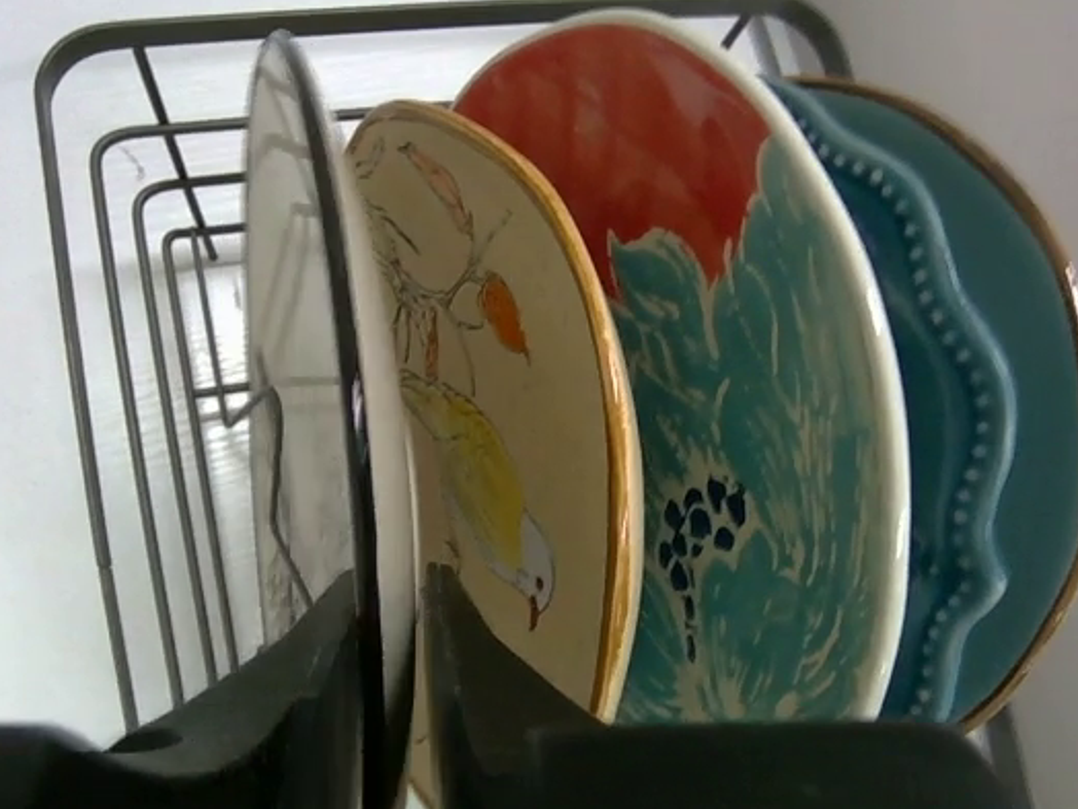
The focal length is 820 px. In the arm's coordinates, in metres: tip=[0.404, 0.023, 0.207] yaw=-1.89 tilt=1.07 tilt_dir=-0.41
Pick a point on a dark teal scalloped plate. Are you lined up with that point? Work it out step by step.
Dark teal scalloped plate: at (978, 394)
Spot straight below the gripper: (397, 586)
Gap right in the image ≈ 0.106 m
Gap up in the image ≈ 0.034 m
Image right, in the arm's axes = (cos(yaw), sin(yaw)) = (cos(-1.89), sin(-1.89)) = (-0.314, -0.949)
Image up, in the arm's axes = (-sin(yaw), cos(yaw)) = (0.949, -0.314)
Move = gap right × image right + gap up × image up = 0.106 × (-0.314, -0.949) + 0.034 × (0.949, -0.314) = (-0.001, -0.111) m
Goal = tip + move = (0.404, 0.023) + (-0.001, -0.111) = (0.403, -0.088) m
Length of the move = √((-0.001)² + (-0.111)²) = 0.111 m
Lined up (within 0.02 m)? 0.111 ≥ 0.02, so no
